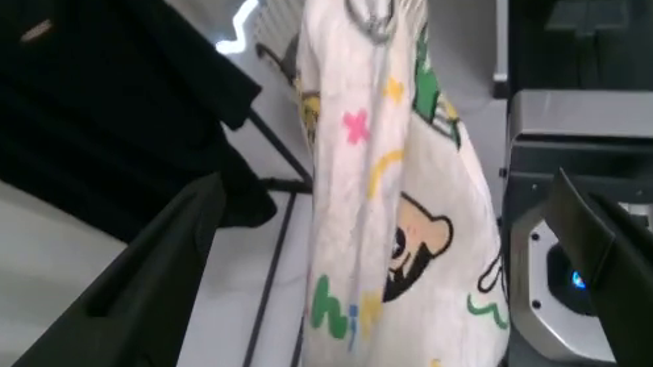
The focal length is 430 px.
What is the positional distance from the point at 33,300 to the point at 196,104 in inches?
35.15

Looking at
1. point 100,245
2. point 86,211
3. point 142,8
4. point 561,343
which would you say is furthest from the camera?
point 100,245

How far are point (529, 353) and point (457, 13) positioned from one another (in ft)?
4.732

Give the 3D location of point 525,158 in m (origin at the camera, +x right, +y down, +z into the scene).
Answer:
(0.201, -0.025, 0.422)

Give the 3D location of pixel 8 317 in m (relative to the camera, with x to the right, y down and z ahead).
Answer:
(-0.834, 0.354, 1.146)

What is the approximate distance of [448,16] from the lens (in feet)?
5.057

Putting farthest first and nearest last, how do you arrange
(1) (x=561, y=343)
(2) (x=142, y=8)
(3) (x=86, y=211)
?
1. (3) (x=86, y=211)
2. (2) (x=142, y=8)
3. (1) (x=561, y=343)

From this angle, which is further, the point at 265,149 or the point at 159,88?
the point at 265,149

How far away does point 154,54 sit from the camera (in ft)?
1.973

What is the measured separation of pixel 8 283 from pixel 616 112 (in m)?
1.334

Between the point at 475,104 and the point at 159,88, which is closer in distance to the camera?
the point at 159,88

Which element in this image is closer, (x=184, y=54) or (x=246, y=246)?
(x=184, y=54)

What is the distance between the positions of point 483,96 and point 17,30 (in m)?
1.205

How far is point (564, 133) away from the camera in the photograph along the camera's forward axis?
0.408 metres

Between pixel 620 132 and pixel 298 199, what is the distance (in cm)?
105.7

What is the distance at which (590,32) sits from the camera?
46.7cm

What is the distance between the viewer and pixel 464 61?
4.718 feet

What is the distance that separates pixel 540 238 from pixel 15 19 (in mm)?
624

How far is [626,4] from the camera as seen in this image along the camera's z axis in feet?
1.550

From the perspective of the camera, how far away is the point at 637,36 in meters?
0.452

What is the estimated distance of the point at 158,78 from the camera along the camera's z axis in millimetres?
631

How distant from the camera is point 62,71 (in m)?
0.580

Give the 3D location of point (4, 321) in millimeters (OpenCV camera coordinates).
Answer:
(-839, 362, 1138)
